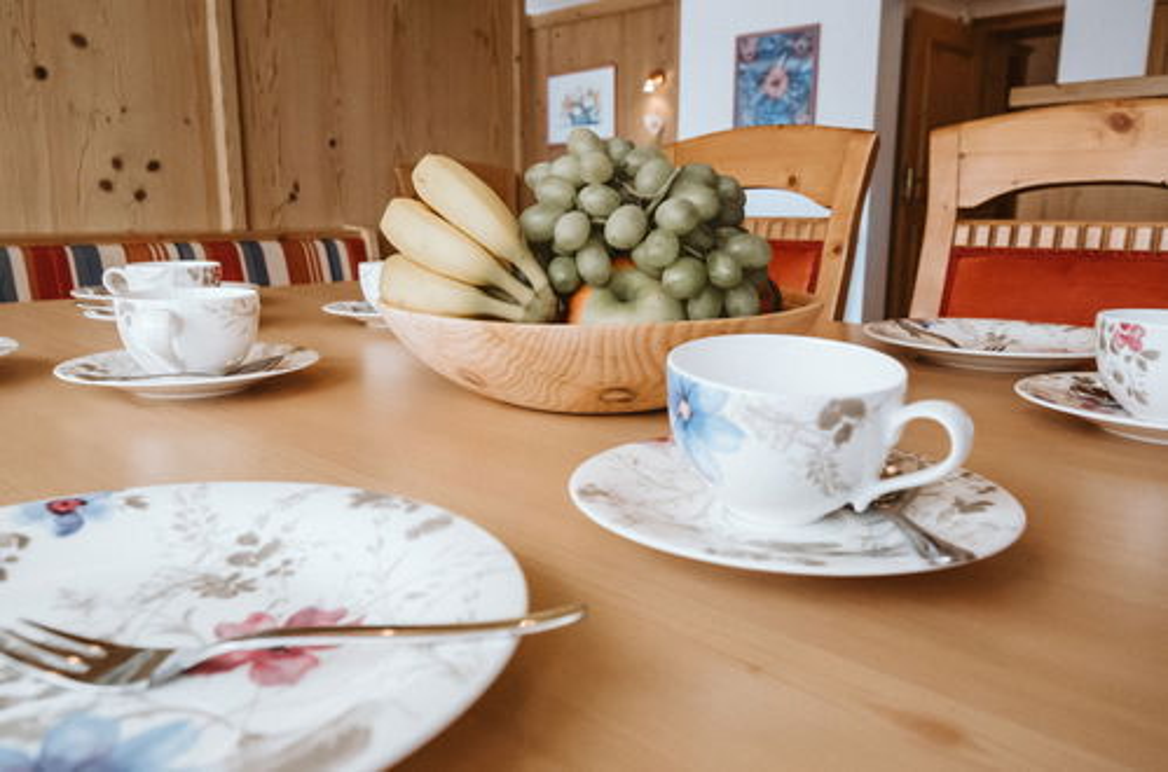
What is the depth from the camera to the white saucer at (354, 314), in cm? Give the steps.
Edges: (323, 305), (385, 324)
True span across the view: about 7.7 cm
Span in pixels = sqrt((385 - 323)^2 + (324 - 305)^2) = 65 px
Focal length: about 830 px
Depth = focal length * true span / span in pixels = 830 * 7.7 / 65 = 98.3 cm
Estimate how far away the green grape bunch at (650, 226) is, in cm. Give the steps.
Edges: (524, 237), (762, 237)
True span across the view: about 16.7 cm
Span in pixels = 762 - 524 = 238 px
Depth = focal length * true span / span in pixels = 830 * 16.7 / 238 = 58.2 cm
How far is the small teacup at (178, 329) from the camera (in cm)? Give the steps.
Edges: (118, 335), (259, 322)
True span across the view: about 10.7 cm
Span in pixels = sqrt((259 - 118)^2 + (335 - 322)^2) = 142 px
Depth = focal length * true span / span in pixels = 830 * 10.7 / 142 = 62.5 cm
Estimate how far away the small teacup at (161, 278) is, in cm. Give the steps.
Edges: (102, 281), (222, 271)
True span across the view: about 15.9 cm
Span in pixels = sqrt((222 - 102)^2 + (281 - 271)^2) = 120 px
Depth = focal length * true span / span in pixels = 830 * 15.9 / 120 = 110.0 cm
